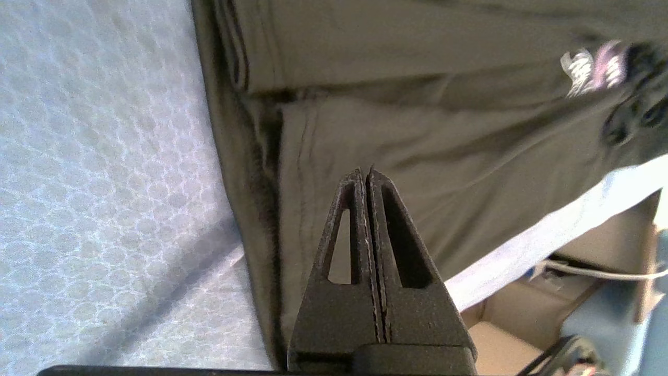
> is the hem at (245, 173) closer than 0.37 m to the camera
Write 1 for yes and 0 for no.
1
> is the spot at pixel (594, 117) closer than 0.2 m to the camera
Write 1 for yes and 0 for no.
0
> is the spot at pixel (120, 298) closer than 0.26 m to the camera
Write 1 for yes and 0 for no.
1
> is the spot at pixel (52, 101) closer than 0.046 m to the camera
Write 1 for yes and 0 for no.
0
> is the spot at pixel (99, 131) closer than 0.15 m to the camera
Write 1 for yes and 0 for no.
1
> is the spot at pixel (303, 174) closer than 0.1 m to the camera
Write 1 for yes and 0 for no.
0
